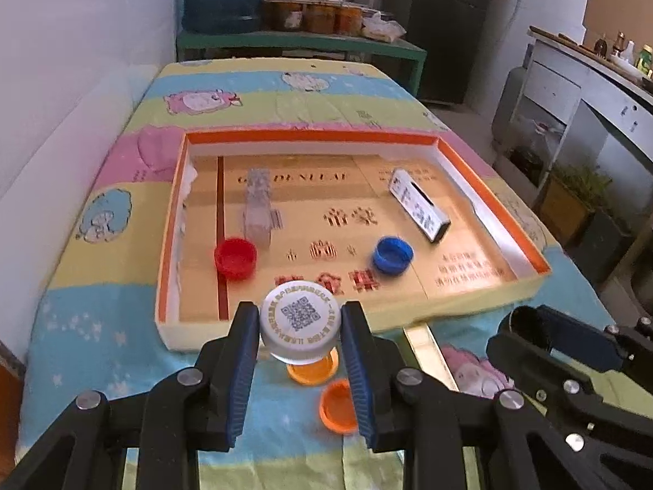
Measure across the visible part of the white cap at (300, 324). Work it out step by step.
Real size ≈ 3.1 cm
Edges: (300, 280), (300, 364)
Size in the image = 364 - 280 = 84 px
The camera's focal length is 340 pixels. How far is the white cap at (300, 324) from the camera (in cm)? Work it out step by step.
Distance = focal length × real size / size in the image = 340 × 3.1 / 84 = 12.5 cm
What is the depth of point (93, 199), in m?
0.293
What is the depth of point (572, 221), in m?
1.029
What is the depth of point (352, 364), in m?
0.088
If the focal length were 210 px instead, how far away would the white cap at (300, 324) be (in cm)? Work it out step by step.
Distance = focal length × real size / size in the image = 210 × 3.1 / 84 = 7.8 cm
